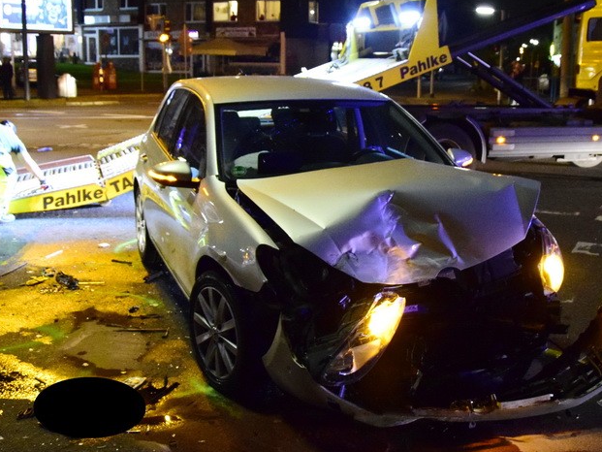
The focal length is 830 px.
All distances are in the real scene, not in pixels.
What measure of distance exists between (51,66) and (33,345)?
3038 centimetres

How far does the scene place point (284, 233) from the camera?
14.7 feet

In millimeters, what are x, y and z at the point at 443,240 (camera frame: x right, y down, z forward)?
(741, 73, 4247)

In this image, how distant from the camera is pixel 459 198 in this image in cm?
450

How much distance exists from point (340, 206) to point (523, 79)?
34.9 metres

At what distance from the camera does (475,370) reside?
416 cm

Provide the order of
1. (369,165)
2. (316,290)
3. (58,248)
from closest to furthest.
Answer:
(316,290) → (369,165) → (58,248)

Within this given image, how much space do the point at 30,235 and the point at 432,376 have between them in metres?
6.13

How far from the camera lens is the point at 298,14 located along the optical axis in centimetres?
5918

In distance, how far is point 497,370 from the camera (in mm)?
4216

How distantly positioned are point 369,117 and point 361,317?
2573 mm

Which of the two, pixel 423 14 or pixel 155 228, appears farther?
pixel 423 14

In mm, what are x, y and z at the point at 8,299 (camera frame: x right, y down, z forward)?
(-2332, 583, 6811)

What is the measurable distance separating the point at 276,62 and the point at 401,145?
171 feet

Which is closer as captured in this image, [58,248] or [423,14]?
[58,248]

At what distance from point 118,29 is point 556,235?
205 ft

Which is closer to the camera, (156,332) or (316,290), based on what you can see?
(316,290)

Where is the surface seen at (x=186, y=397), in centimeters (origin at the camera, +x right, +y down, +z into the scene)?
(-66, 100, 491)

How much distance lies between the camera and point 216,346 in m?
4.84

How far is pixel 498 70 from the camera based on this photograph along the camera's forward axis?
1420 cm

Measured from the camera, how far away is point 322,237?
413cm

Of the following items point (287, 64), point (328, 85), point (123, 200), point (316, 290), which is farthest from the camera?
point (287, 64)

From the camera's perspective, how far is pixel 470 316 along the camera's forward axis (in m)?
4.31
